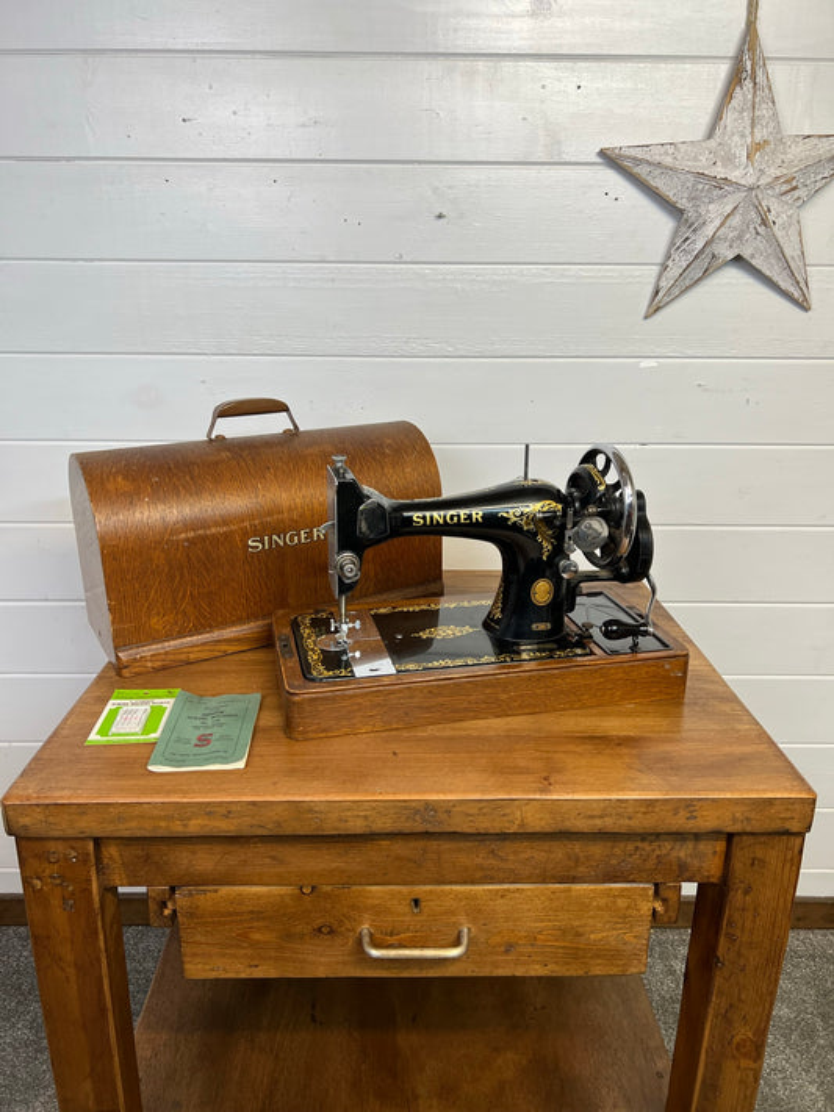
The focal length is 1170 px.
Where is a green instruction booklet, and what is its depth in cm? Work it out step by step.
Location: (205, 732)
Edge pixels: (147, 762), (260, 703)
Size in pixels = √((260 - 147)² + (762 - 703)²) = 127 px
Physical size ≈ 13.6 cm
Distance = focal length · physical size / size in pixels = 1170 · 13.6 / 127 = 125.3 cm
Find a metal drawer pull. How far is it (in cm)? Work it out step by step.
Location: (415, 950)
Edge pixels: (363, 948), (468, 946)
Size in pixels = √((468 - 363)² + (948 - 946)²) = 105 px
Physical size ≈ 10.8 cm
Distance = focal length · physical size / size in pixels = 1170 · 10.8 / 105 = 120.3 cm
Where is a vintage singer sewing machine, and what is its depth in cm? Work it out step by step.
Location: (479, 632)
Edge pixels: (279, 657), (648, 570)
Size in pixels = √((648 - 279)² + (657 - 570)²) = 379 px
Physical size ≈ 42.6 cm
Distance = focal length · physical size / size in pixels = 1170 · 42.6 / 379 = 131.5 cm
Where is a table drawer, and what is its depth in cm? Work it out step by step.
Location: (412, 931)
Edge pixels: (182, 931), (647, 931)
Size in pixels = 647 - 182 = 465 px
Physical size ≈ 48.1 cm
Distance = focal length · physical size / size in pixels = 1170 · 48.1 / 465 = 121.0 cm
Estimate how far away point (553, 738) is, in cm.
125.0
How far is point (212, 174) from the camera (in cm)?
162.6
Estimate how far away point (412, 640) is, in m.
1.350
